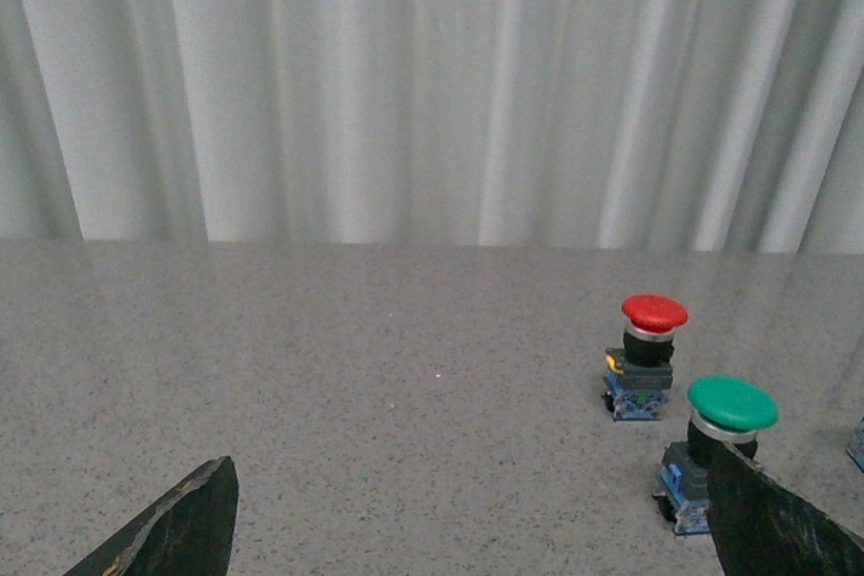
What lateral offset do the fingertips have to make up to be aligned with the green button at (724, 429), in centimetres? Answer in JSON. Count right as positive.
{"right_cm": 13.6}
What lateral offset do the fingertips have to make up to be aligned with the red button at (643, 354), in centimetres? Answer in JSON. Use signs: + is right.
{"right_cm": 13.6}
How far in the gripper's pointing direction does the green button at (724, 429) lie beyond the fingertips, in centimetres? Answer in JSON.
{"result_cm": 12.9}
Say the depth of the red button at (643, 354). Answer in centimetres. Answer in JSON.
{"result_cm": 35.2}
